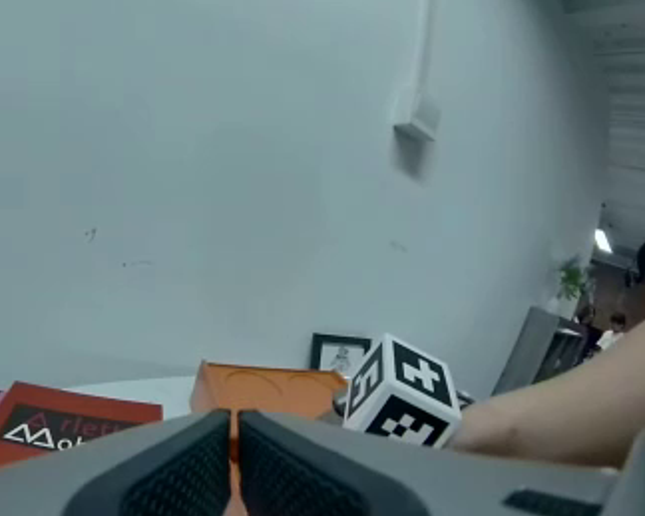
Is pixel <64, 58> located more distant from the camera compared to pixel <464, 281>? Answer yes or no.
no
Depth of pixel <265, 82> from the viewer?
~44.0 cm
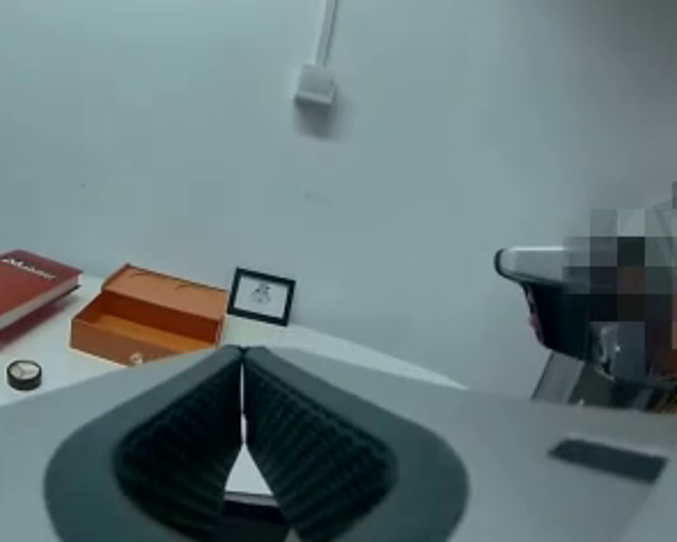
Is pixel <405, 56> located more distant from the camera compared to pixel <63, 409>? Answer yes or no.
yes
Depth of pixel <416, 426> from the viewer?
~7.4 cm
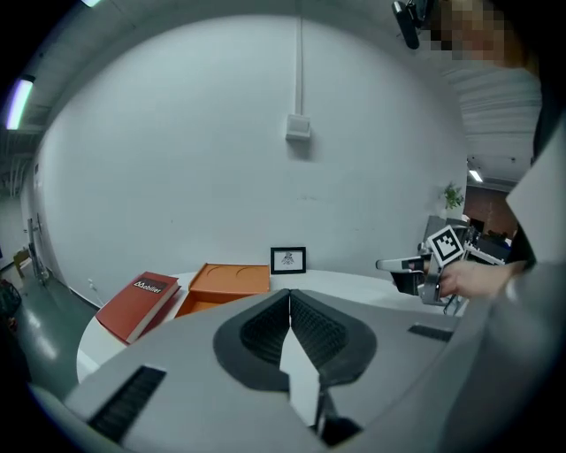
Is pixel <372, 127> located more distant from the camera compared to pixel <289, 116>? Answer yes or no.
yes
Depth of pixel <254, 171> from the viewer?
~47.8 cm
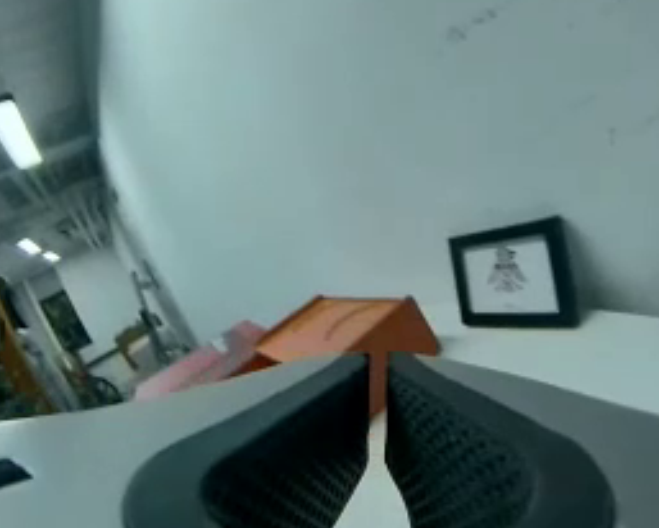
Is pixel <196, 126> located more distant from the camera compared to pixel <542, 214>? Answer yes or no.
yes
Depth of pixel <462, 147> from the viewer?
~39.7 cm
